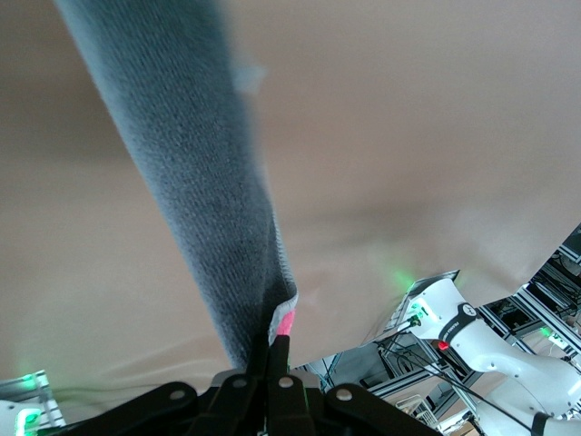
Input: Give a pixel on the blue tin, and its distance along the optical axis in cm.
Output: I'd need a view that shows the blue tin, and this one doesn't.
Input: How far away does the cloth at column 199, row 181 sit from the point where this was shot? Reply in plain English.
Output: From the look of it, the cloth at column 199, row 181 is 16.4 cm from the camera.
Input: how far away is the surface at column 283, row 159 from the camera in this shot
Reply in plain English.
Output: The surface at column 283, row 159 appears at a camera distance of 51.4 cm.
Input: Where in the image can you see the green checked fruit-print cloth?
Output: I can't tell, because I don't see any green checked fruit-print cloth.
